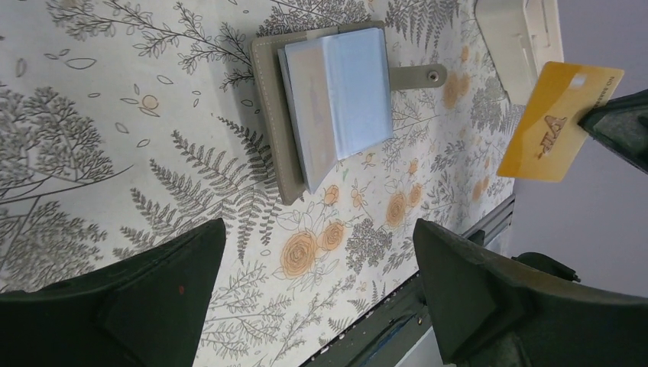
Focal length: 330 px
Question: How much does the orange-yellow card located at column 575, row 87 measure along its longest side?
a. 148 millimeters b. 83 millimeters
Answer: b. 83 millimeters

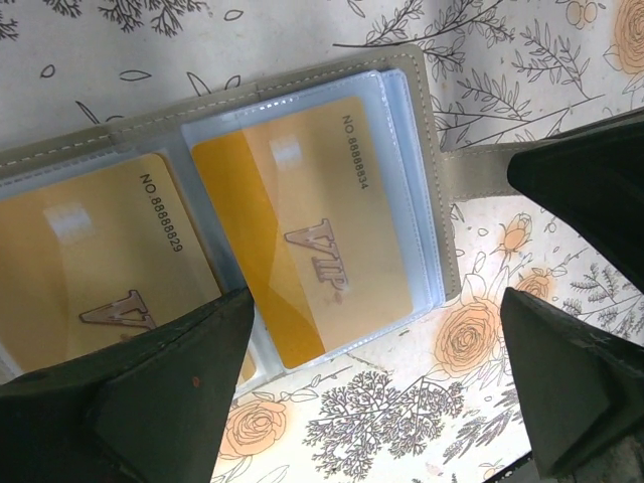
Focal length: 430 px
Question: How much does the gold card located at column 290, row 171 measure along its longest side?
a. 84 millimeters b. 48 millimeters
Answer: a. 84 millimeters

